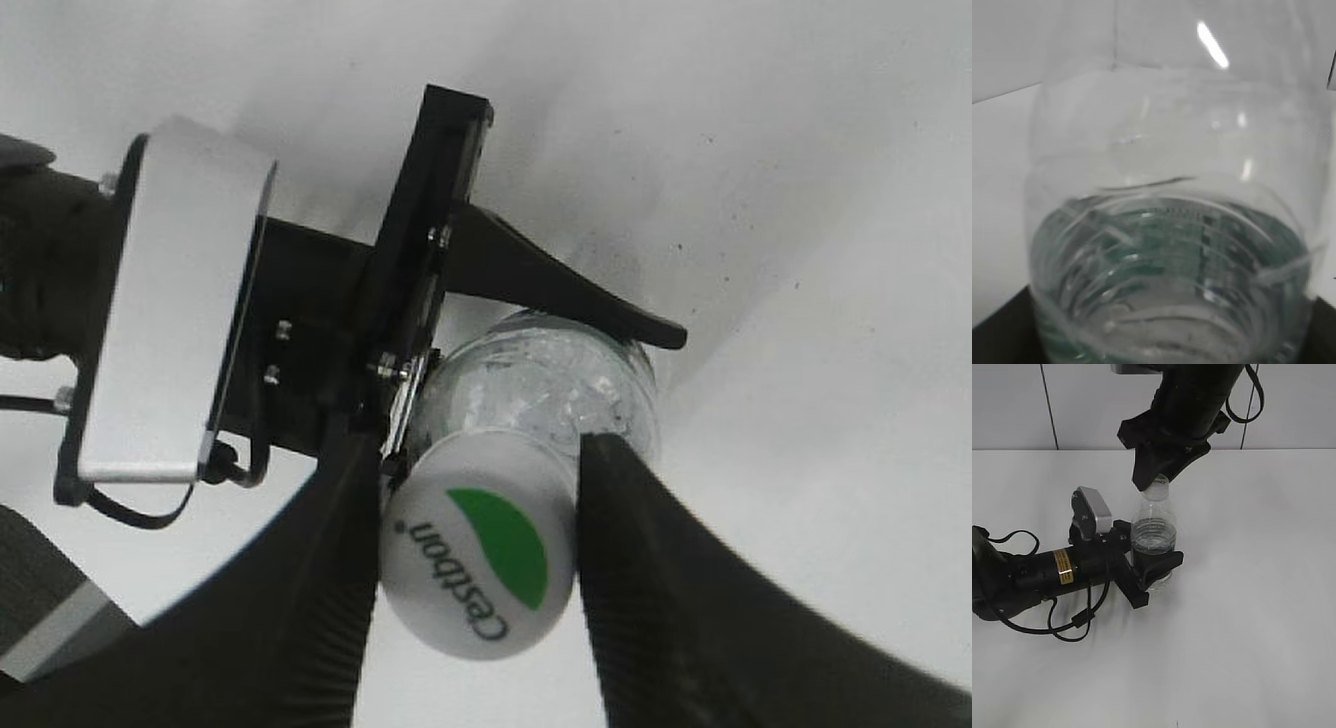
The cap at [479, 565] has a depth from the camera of 105 mm.
